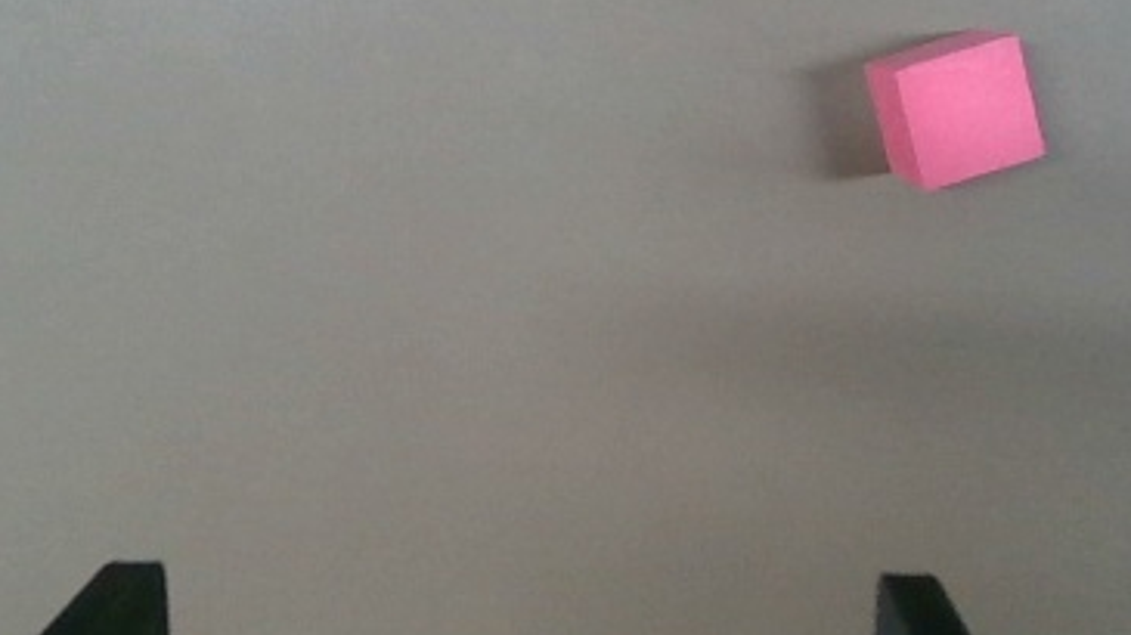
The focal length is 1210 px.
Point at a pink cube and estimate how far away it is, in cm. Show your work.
Position in the image: (955, 103)
Endpoints: (882, 127), (1030, 90)
Apparent span = √((1030 − 882)² + (127 − 90)²) = 153 px
Actual span ≈ 6.9 cm
Distance from the camera = focal length × actual span ÷ apparent span = 1210 × 6.9 ÷ 153 = 54.6 cm
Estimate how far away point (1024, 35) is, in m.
0.610
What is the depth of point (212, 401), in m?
0.637
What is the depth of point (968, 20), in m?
0.609
